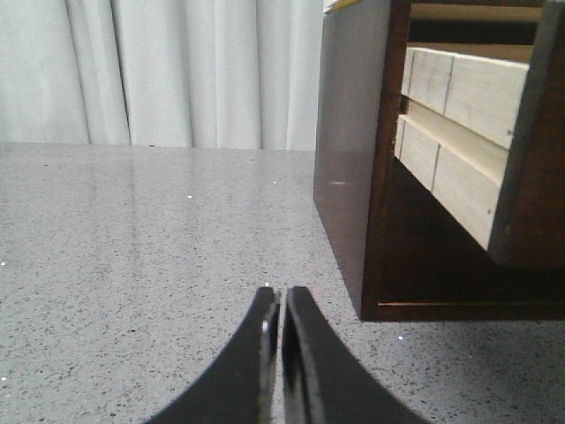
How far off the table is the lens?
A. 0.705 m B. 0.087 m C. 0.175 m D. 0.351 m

C.

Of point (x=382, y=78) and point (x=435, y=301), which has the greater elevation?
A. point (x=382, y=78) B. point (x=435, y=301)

A.

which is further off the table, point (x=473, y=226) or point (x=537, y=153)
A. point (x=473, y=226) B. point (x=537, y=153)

B.

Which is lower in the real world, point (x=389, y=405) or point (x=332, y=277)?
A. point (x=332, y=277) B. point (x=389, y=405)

A.

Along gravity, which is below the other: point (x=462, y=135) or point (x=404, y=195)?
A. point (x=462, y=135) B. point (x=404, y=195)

B.

